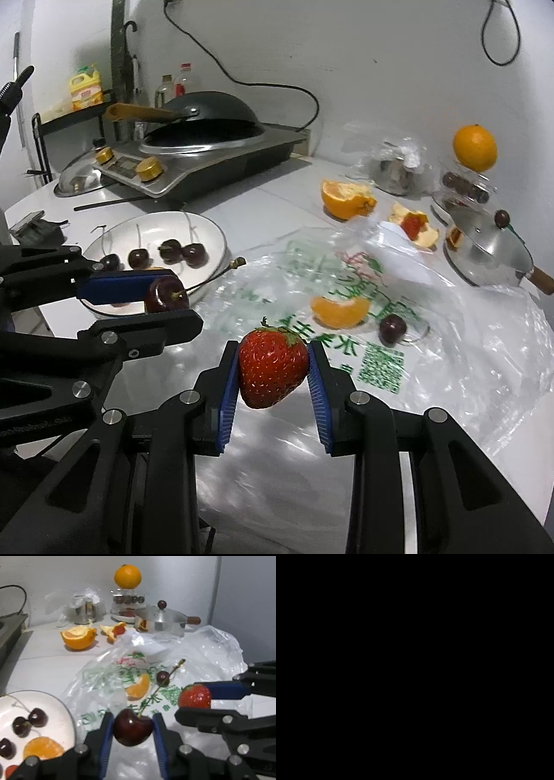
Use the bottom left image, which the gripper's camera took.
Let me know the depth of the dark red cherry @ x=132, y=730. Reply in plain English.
Maybe 10 cm.

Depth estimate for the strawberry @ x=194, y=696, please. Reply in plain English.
It's about 13 cm away.

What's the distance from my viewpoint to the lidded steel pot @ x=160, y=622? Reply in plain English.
Approximately 44 cm.

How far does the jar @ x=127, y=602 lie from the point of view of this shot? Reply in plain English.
The jar @ x=127, y=602 sits about 56 cm away.

